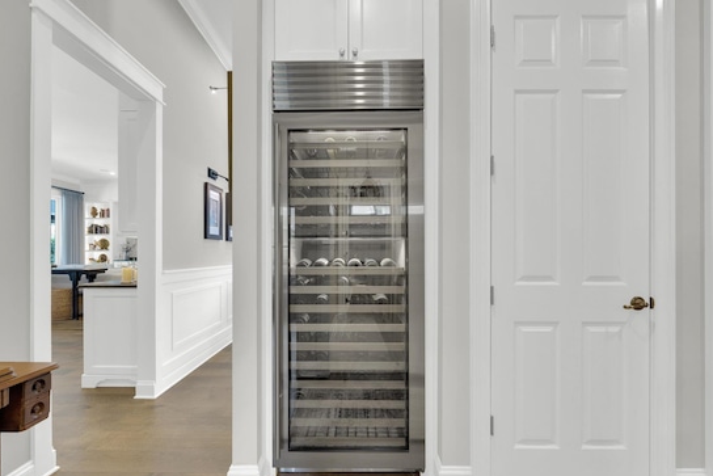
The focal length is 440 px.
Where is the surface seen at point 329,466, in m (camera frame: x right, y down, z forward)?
(-0.14, 1.14, 2.18)

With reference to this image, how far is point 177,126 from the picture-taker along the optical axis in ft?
13.6

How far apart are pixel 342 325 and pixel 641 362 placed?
1444mm

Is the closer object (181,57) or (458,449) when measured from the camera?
(458,449)

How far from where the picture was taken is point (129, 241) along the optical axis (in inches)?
320

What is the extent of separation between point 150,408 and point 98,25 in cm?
270

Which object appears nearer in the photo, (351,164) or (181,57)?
(351,164)

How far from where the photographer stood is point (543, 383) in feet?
6.87

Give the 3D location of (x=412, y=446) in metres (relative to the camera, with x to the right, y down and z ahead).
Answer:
(0.28, 1.05, 2.18)

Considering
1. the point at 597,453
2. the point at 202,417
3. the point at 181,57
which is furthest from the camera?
the point at 181,57

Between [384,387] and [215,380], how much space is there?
2.26 metres

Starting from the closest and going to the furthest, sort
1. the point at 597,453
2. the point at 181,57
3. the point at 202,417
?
1. the point at 597,453
2. the point at 202,417
3. the point at 181,57

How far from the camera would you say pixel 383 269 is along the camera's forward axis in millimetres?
2262

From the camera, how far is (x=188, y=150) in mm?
4401

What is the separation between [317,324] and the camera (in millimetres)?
2267

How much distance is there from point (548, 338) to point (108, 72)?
3.24m

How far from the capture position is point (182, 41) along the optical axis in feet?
14.0

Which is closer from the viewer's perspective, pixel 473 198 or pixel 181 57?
pixel 473 198

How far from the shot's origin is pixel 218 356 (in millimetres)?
4873

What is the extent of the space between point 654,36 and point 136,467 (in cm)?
341

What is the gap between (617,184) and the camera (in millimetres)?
2110

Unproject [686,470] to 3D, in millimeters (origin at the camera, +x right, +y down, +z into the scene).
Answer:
(1553, 1094, 2065)

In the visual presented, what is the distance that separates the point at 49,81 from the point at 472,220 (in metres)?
2.32
